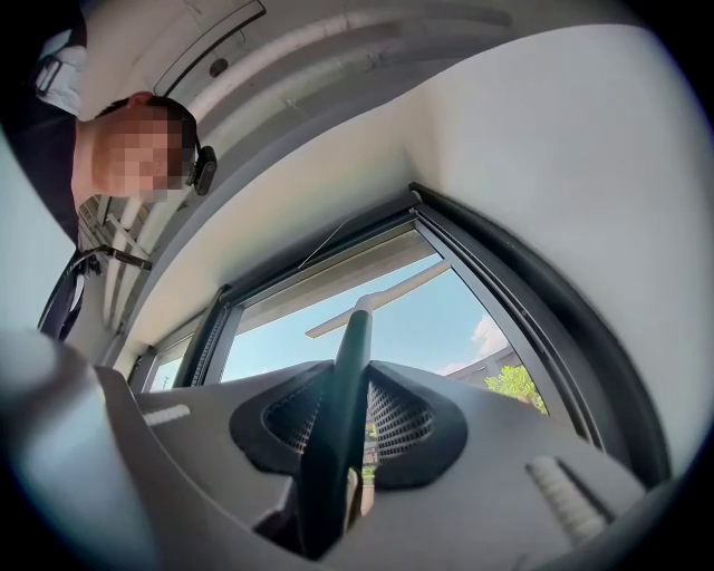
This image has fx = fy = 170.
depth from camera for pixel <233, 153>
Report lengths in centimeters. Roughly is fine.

47

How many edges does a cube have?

Twelve edges

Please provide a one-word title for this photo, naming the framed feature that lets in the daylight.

Window

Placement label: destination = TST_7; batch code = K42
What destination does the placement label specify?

The label specifies the destination TST_7.

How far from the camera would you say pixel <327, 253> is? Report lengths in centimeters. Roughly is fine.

49

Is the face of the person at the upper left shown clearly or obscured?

The person's face is obscured.

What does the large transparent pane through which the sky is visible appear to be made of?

Glass, apparently

